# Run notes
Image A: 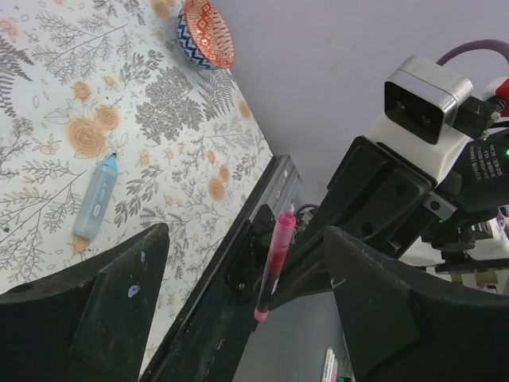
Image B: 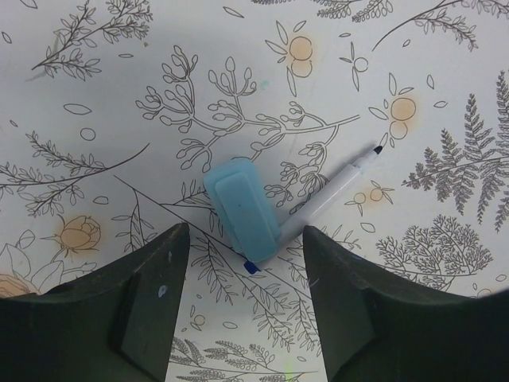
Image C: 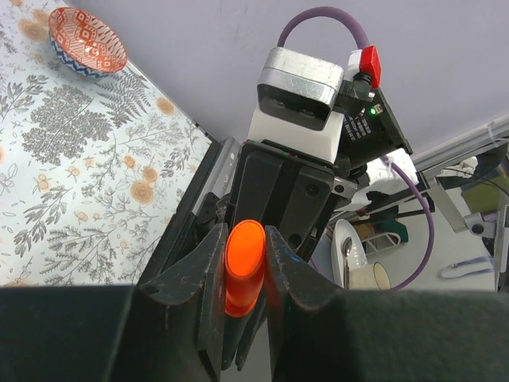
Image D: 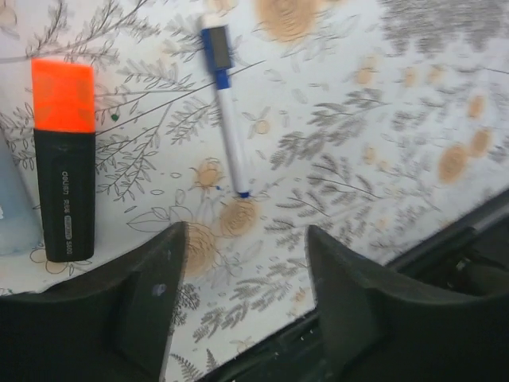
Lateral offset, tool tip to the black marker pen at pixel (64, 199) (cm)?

Around 9.5 cm left.

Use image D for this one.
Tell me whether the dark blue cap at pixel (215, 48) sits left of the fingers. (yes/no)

yes

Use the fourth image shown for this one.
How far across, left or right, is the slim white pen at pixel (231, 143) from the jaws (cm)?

1.0 cm left, roughly.

